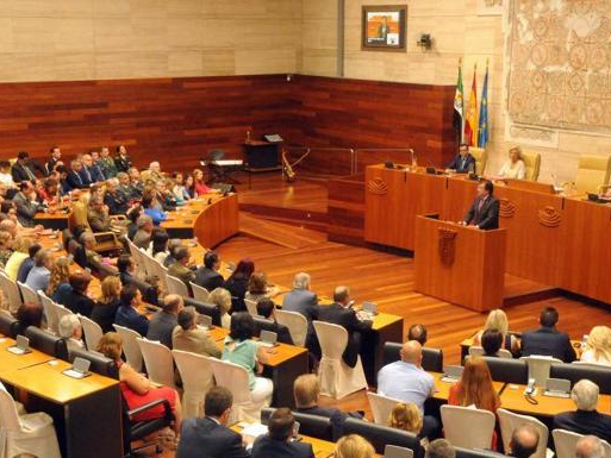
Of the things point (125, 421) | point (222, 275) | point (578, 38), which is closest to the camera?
point (125, 421)

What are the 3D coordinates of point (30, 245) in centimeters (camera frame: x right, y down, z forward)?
(-315, 19, 1023)

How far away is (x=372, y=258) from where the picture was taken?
14180 mm

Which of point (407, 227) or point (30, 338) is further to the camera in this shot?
point (407, 227)

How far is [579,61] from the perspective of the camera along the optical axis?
1489 cm

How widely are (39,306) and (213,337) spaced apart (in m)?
1.54

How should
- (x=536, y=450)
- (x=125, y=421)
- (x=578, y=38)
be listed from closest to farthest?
(x=536, y=450) < (x=125, y=421) < (x=578, y=38)

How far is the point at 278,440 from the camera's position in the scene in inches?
212

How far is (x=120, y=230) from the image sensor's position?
12974mm

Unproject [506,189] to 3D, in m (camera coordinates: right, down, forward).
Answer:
(2.84, -0.55, 12.77)

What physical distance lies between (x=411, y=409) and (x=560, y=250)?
272 inches

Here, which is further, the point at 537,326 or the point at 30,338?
the point at 537,326

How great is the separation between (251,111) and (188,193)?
5.81 m

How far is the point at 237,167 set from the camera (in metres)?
20.5

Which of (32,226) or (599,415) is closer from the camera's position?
(599,415)

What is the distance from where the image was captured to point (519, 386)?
23.2ft

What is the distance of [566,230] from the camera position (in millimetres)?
11968

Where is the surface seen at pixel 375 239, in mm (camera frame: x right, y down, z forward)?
(1135, 173, 14597)

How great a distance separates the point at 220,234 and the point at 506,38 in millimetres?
6219

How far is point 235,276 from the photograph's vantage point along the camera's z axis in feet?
31.2

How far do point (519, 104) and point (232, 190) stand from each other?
5.35 metres

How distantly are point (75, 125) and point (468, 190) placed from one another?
29.2 ft

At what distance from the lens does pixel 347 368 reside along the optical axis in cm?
867
